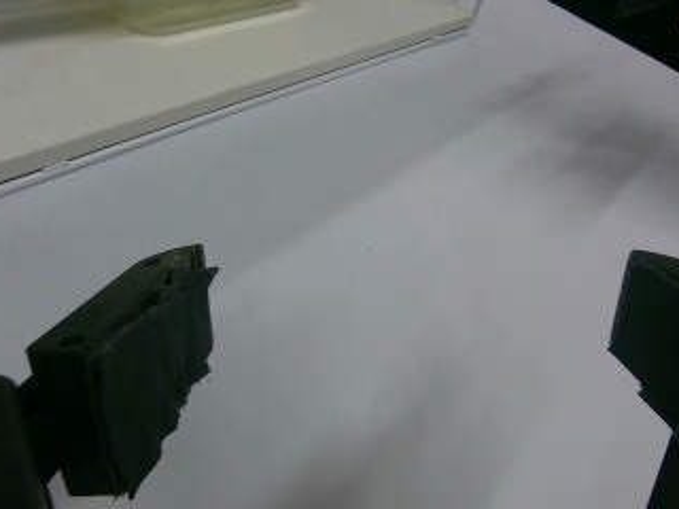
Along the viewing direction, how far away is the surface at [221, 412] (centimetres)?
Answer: 15.2
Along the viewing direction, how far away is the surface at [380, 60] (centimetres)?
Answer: 32.2
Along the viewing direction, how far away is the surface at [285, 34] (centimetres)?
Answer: 28.9
